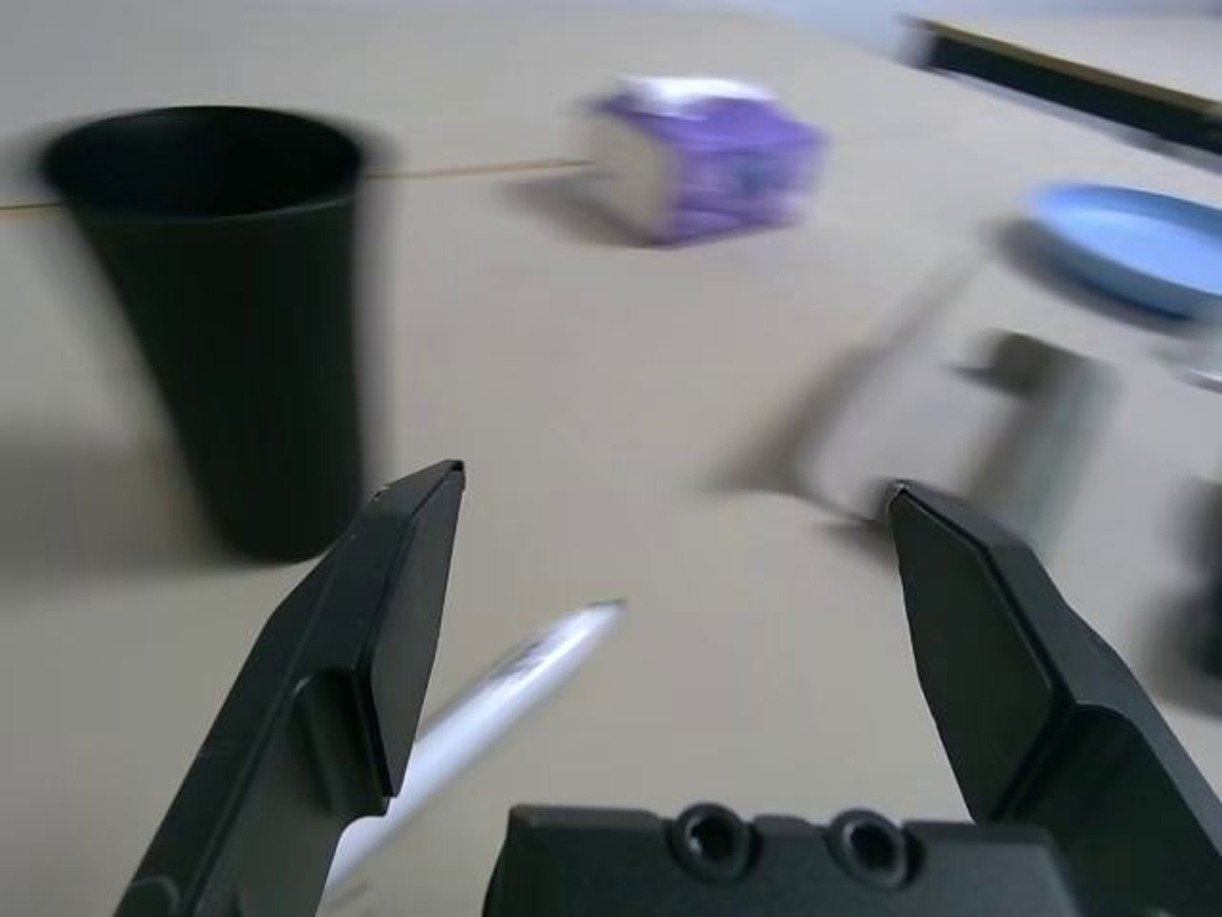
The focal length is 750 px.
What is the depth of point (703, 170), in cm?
42.4
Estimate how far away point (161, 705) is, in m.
0.201
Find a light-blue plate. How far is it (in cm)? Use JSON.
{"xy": [1142, 247], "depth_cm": 51.9}
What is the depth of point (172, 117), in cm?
19.4
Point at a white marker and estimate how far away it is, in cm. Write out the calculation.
Pixel: (554, 654)
Endpoints: (444, 712), (480, 752)
Size in pixels = √((480 − 444)² + (752 − 712)²) = 54 px
Real size ≈ 1.4 cm
Distance from the camera = focal length × real size ÷ size in pixels = 750 × 1.4 ÷ 54 = 19.4 cm
